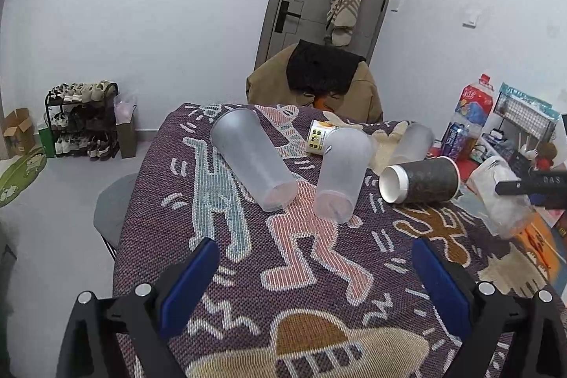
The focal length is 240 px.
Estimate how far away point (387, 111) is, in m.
1.696
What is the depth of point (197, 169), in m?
0.335
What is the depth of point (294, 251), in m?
0.271
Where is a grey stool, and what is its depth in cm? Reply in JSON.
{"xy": [112, 203], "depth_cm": 59.5}
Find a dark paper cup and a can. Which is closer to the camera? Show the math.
Dark paper cup: at (433, 180), depth ≈ 37.4 cm
Can: at (319, 129), depth ≈ 43.8 cm
Compare the depths: 37.4 < 43.8
Closer to the camera: dark paper cup
